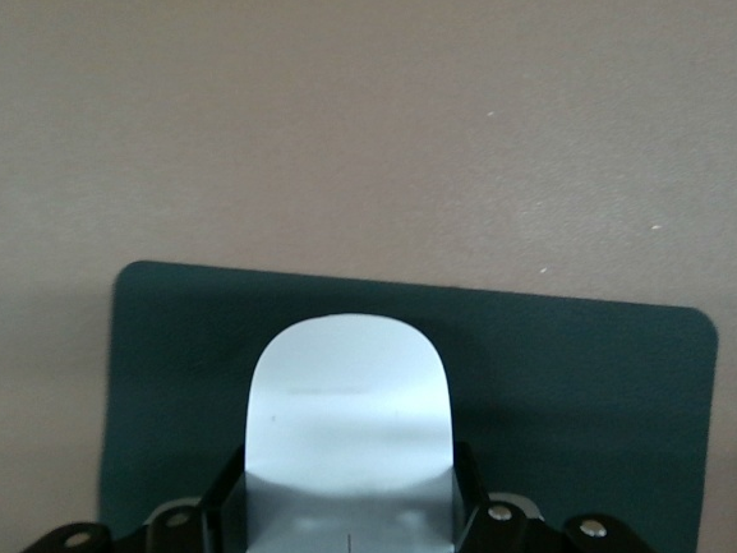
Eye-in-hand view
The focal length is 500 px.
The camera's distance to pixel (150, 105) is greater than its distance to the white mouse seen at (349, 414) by 0.025 metres.
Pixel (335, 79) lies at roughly 0.161 metres from the camera.
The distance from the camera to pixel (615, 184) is 0.155 metres.
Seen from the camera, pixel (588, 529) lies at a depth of 0.102 metres.
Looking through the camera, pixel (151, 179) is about 0.167 metres away.
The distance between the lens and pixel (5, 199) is 0.172 metres.
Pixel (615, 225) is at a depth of 0.155 metres.
